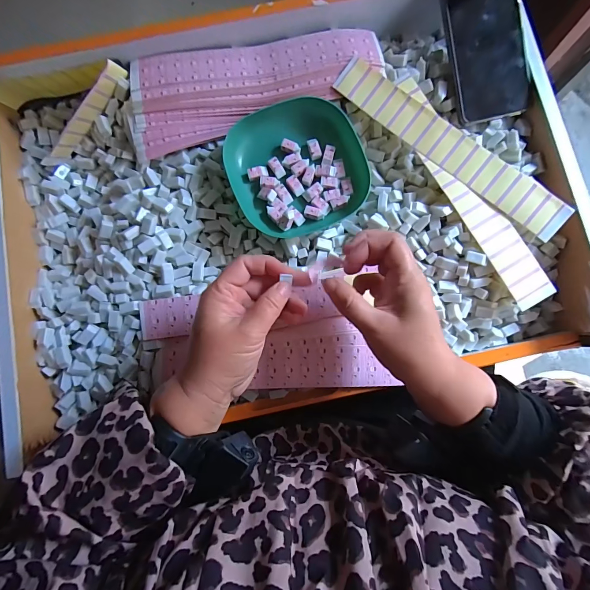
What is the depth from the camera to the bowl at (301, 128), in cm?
34.8
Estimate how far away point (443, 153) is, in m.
0.337
